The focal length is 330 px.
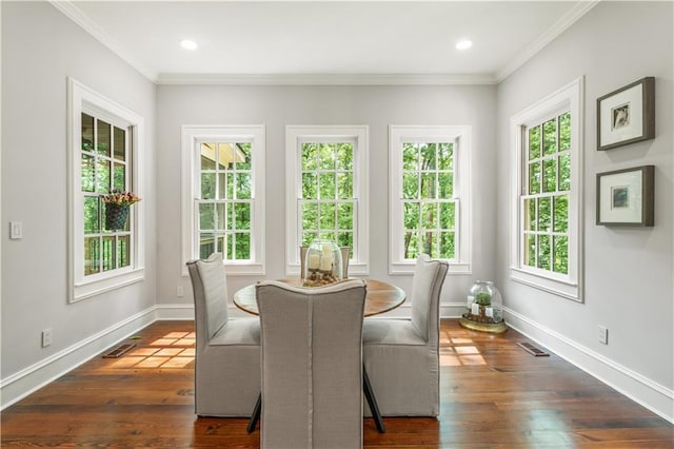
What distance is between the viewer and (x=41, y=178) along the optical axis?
2309 mm

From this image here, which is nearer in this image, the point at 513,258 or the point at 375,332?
the point at 375,332

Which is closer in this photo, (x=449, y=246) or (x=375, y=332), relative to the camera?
(x=375, y=332)

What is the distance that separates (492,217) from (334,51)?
254cm

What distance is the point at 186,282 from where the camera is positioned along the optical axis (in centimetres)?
380

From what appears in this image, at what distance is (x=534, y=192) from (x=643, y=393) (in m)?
1.89

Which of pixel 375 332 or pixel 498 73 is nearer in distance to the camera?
pixel 375 332

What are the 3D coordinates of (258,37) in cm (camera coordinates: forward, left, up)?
(294, 71, 168)

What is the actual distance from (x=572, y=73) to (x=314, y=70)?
2.41 meters

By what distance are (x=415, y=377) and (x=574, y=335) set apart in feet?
5.49

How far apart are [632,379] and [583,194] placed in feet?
4.39

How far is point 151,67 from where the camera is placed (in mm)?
3549

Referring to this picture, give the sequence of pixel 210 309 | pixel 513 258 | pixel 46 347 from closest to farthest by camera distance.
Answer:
pixel 210 309 < pixel 46 347 < pixel 513 258

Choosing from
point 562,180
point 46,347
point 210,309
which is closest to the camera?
point 210,309

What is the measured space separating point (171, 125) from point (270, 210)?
150 centimetres

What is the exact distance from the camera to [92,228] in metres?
2.90

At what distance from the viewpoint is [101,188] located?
119 inches

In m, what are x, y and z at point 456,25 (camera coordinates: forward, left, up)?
(2.80, -1.02, 1.70)

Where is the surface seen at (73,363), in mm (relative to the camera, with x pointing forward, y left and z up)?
(2582, 2083, -1093)

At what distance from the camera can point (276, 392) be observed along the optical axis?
146 centimetres

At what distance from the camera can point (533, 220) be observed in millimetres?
3369

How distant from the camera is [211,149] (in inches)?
153

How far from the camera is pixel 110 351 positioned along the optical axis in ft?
9.57
